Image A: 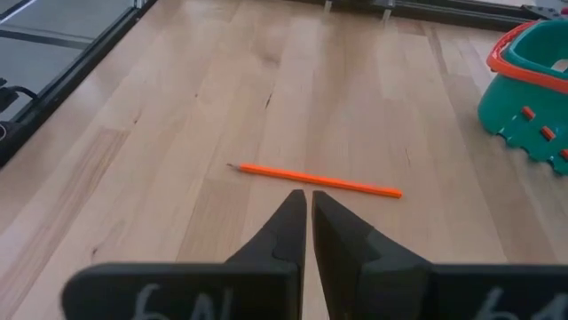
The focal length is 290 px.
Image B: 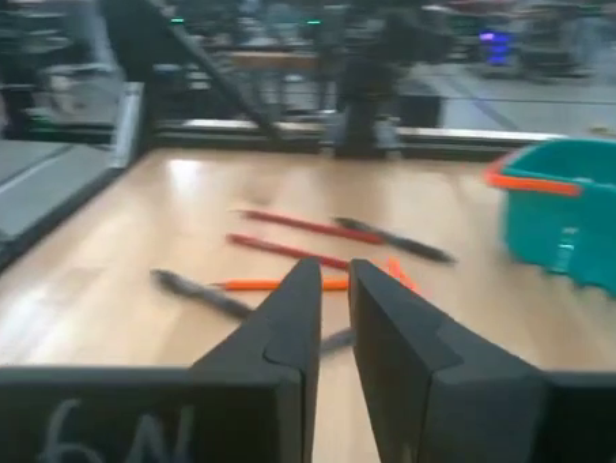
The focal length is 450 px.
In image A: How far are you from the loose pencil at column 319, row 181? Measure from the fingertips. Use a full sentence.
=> The separation between the fingertips and the loose pencil at column 319, row 181 measures 17.9 centimeters.
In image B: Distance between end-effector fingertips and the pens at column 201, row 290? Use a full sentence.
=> The distance from the fingertips to the pens at column 201, row 290 is 29.7 centimeters.
